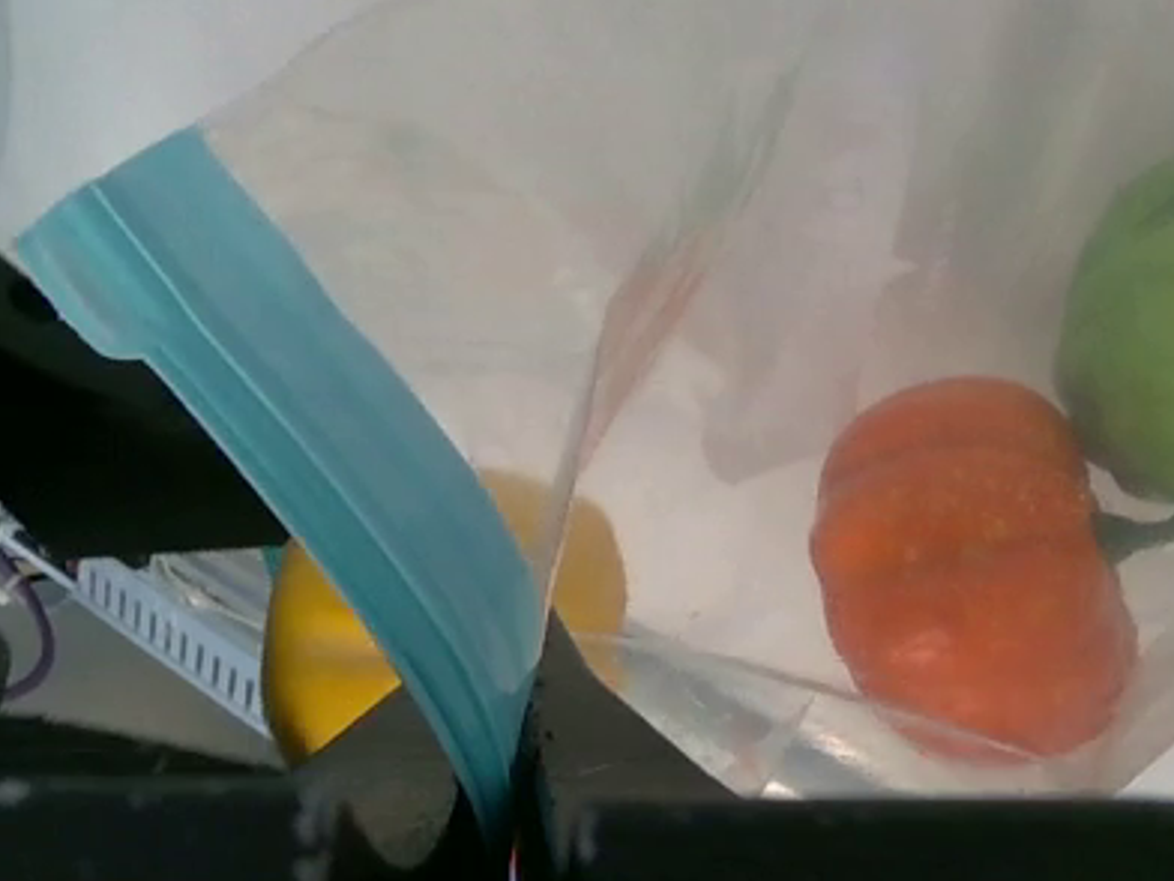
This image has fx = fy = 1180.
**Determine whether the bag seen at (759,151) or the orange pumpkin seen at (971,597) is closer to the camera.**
the orange pumpkin

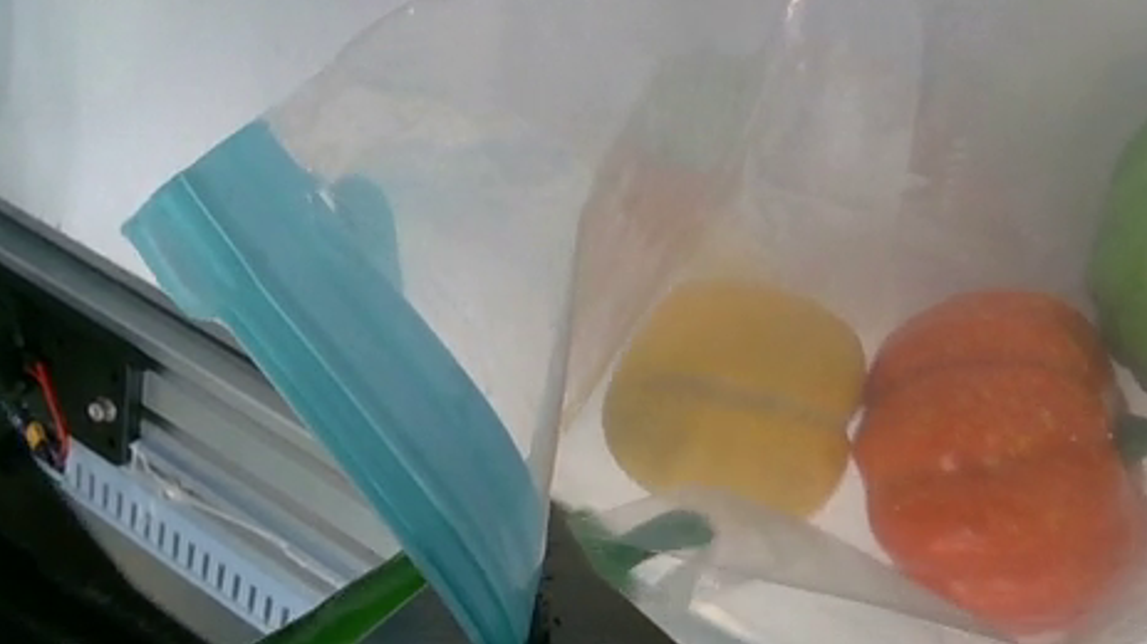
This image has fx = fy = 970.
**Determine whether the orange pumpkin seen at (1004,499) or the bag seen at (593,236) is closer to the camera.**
the orange pumpkin

